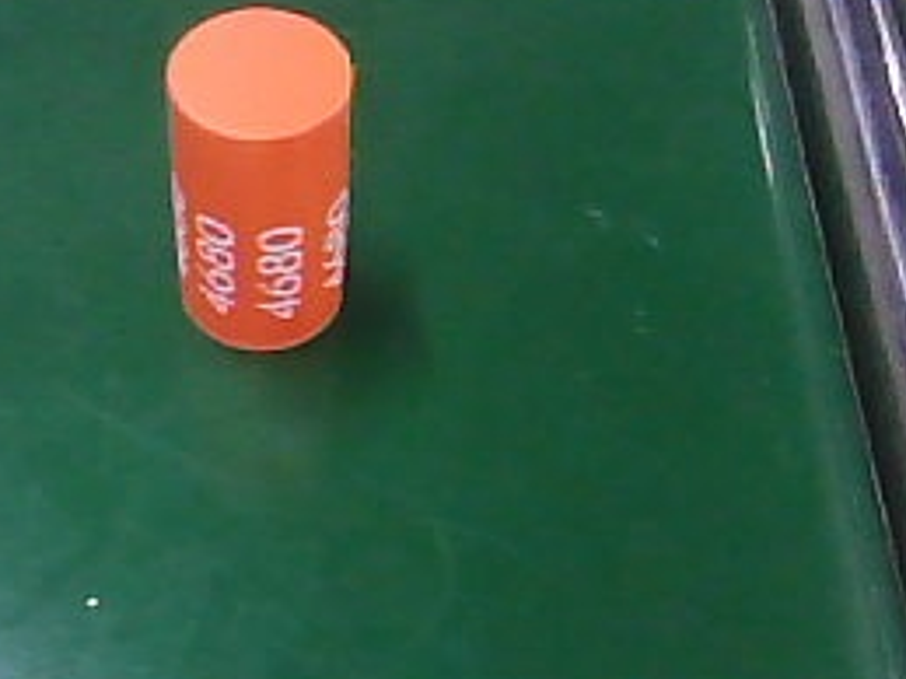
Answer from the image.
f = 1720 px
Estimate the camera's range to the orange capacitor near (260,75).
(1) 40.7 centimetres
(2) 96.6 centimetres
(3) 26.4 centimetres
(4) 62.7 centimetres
(1)
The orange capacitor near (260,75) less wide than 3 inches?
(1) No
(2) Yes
(2)
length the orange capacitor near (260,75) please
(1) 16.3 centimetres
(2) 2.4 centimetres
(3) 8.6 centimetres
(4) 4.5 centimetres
(3)
